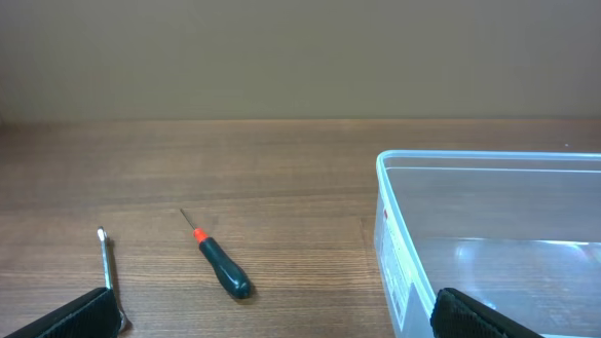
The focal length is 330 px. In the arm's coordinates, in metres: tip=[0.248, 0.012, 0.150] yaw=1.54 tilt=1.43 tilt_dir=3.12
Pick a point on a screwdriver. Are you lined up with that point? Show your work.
Screwdriver: pixel (232, 277)
Going straight down, the gripper lands: below the picture
Gap right in the picture ~ -0.041 m
Gap up in the picture ~ 0.137 m
Picture right, in the arm's axes = (cos(yaw), sin(yaw)) = (cos(1.54), sin(1.54)) = (0.031, 1.000)
Picture up, in the arm's axes = (-sin(yaw), cos(yaw)) = (-1.000, 0.031)
Move = gap right * picture right + gap up * picture up = -0.041 * (0.031, 1.000) + 0.137 * (-1.000, 0.031) = (-0.138, -0.037) m
Goal = tip + move = (0.248, 0.012) + (-0.138, -0.037) = (0.110, -0.025) m
Length of the move = sqrt((-0.138)**2 + (-0.037)**2) = 0.143 m
Lined up (within 0.02 m)? 0.143 >= 0.02, so no
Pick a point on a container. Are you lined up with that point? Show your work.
Container: pixel (490, 216)
Going straight down, the gripper lands: below the picture
Gap right in the picture ~ 0.209 m
Gap up in the picture ~ 0.197 m
Picture right, in the arm's axes = (cos(yaw), sin(yaw)) = (cos(1.54), sin(1.54)) = (0.031, 1.000)
Picture up, in the arm's axes = (-sin(yaw), cos(yaw)) = (-1.000, 0.031)
Move = gap right * picture right + gap up * picture up = 0.209 * (0.031, 1.000) + 0.197 * (-1.000, 0.031) = (-0.191, 0.215) m
Goal = tip + move = (0.248, 0.012) + (-0.191, 0.215) = (0.057, 0.227) m
Length of the move = sqrt((-0.191)**2 + 0.215**2) = 0.288 m
Lined up (within 0.02 m)? 0.288 >= 0.02, so no
